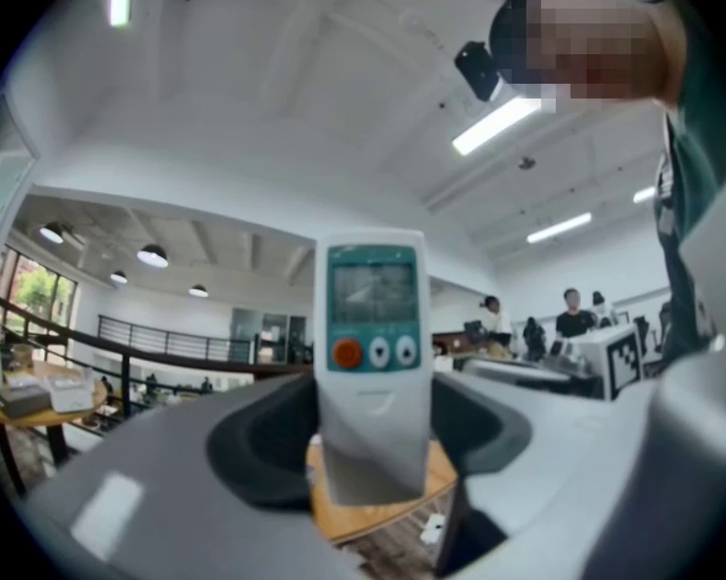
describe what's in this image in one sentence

A wrist or gripper camera view of a white and teal remote with an orange button held between dark gripper fingers, in a bright loft-style room with railings, tables and people in the background.

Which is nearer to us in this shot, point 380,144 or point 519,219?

point 380,144

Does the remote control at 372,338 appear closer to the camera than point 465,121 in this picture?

yes

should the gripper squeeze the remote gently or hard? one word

Gently

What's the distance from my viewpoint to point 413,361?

0.09 metres

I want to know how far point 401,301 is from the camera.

0.09 metres

